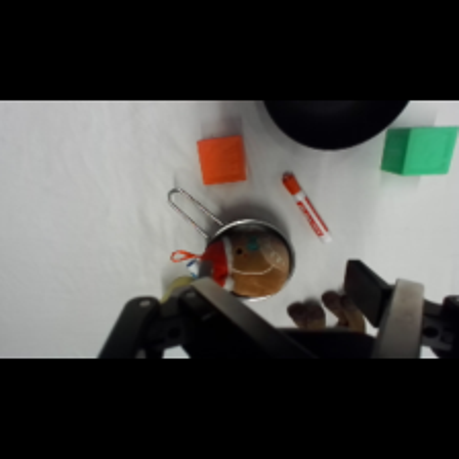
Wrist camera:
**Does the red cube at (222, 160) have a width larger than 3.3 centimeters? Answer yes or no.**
yes

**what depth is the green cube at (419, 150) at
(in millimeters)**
287

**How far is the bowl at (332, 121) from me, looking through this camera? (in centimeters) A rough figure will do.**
32

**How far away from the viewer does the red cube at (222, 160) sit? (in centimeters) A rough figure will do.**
31

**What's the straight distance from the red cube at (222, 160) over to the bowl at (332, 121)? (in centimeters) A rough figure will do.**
16

